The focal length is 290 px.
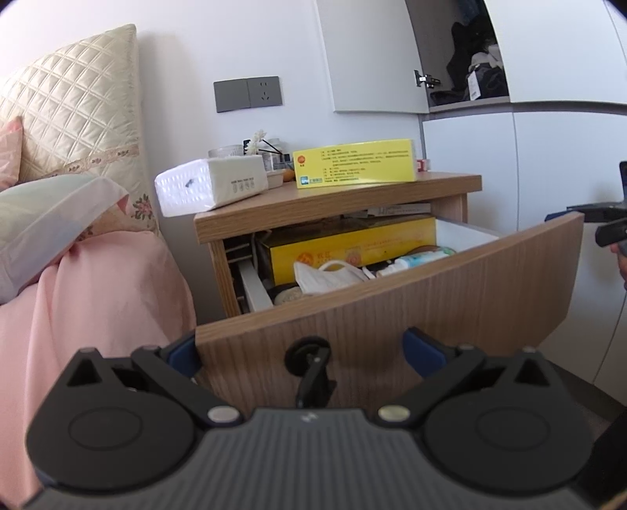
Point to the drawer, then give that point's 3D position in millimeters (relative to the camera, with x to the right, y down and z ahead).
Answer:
(392, 310), at (38, 24, 132)

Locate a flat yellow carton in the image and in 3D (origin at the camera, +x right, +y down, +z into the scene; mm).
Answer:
(353, 251), at (50, -11, 354)

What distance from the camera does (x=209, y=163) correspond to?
0.908 feet

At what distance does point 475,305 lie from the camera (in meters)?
0.155

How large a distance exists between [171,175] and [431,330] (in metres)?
0.302

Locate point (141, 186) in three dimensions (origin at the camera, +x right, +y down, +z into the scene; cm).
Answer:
(-34.0, -14.6, 49.4)

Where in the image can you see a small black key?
[312, 371]

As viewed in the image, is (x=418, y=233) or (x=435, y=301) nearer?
(x=435, y=301)

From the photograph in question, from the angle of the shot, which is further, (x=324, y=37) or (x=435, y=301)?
(x=324, y=37)

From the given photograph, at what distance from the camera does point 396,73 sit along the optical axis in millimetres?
724

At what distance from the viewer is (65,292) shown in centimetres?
17.1

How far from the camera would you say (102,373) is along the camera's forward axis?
63 mm

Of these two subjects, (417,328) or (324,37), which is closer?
(417,328)

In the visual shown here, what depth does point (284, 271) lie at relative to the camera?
322 mm

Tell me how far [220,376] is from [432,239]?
1.241 ft

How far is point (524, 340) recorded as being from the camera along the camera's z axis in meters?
0.190

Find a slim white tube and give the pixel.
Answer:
[419, 260]

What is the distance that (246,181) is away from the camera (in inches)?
13.71

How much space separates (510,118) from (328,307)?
0.728m

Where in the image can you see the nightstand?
[337, 204]

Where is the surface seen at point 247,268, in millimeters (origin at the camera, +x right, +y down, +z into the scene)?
(-74, 9, 325)

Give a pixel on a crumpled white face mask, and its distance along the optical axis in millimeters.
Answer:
(329, 277), 306 millimeters

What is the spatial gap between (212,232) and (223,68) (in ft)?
1.852
